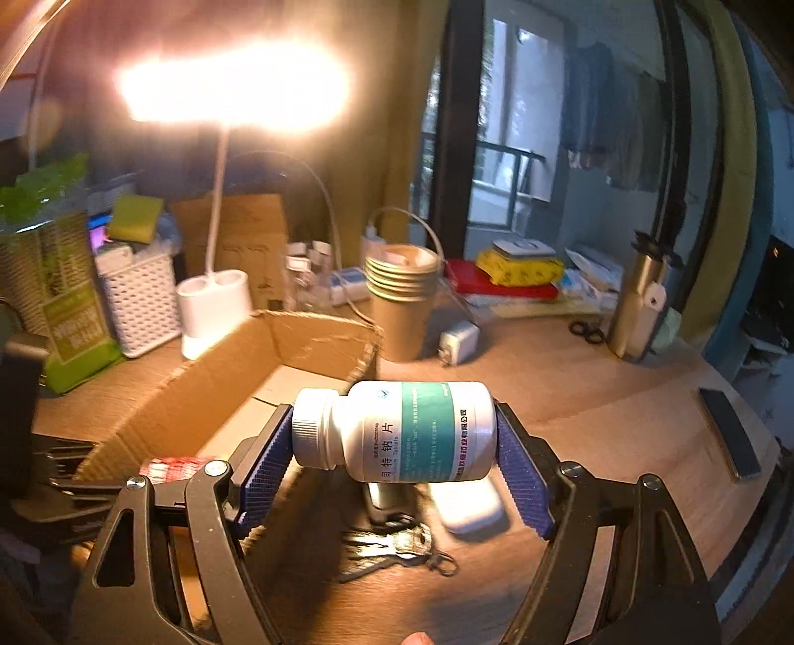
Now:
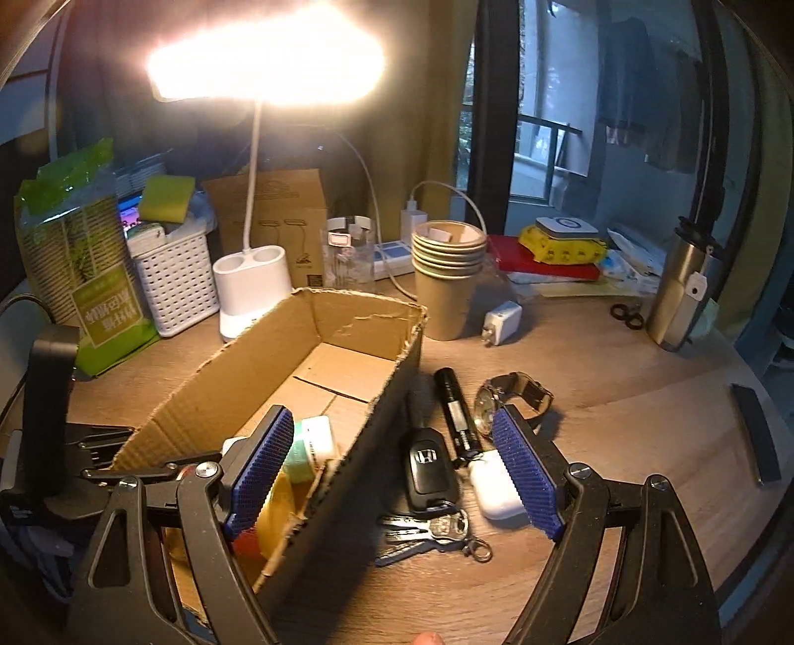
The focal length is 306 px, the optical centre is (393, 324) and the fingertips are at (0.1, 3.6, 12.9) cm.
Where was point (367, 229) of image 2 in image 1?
[326, 254]
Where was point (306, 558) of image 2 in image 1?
[270, 575]
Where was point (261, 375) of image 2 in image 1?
[221, 395]
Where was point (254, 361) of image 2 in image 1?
[215, 381]
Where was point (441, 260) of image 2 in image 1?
[396, 283]
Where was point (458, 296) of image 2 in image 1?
[413, 318]
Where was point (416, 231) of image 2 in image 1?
[371, 255]
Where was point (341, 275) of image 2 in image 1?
[300, 300]
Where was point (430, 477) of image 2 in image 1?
[389, 493]
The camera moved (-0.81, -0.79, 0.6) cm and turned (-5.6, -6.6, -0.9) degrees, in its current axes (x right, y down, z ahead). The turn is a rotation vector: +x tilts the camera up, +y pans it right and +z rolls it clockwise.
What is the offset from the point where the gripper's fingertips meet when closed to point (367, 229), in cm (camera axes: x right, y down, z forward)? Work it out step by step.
Same point in image 1: (326, 254)
Lens distortion: small
Without the rotation = (326, 254) rotated by (5.6, 6.6, 0.9) degrees = (362, 222)
Shift in y = 222 − 229 = -7 px, too small to triangulate
Estimated depth ≈ 34.1 cm
Right of the camera ≈ -3.0 cm
Down from the camera ≈ -10.9 cm
From the fingertips = (right, down, depth) − fingertips = (-3.0, -10.9, 34.1) − (0.1, 3.6, 12.9) = (-3.1, -14.5, 21.2) cm
Would the fingertips close on that exact spot? no
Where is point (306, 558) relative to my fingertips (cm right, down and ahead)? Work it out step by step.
Same point in image 1: (270, 575)
Lens distortion: too large to triangulate
Estimated depth ≈ 14.0 cm
Right of the camera ≈ -5.2 cm
Down from the camera ≈ 14.3 cm
From the fingertips = (right, down, depth) − fingertips = (-5.2, 14.3, 14.0) − (0.1, 3.6, 12.9) = (-5.3, 10.7, 1.1) cm
Would the fingertips close on that exact spot? no
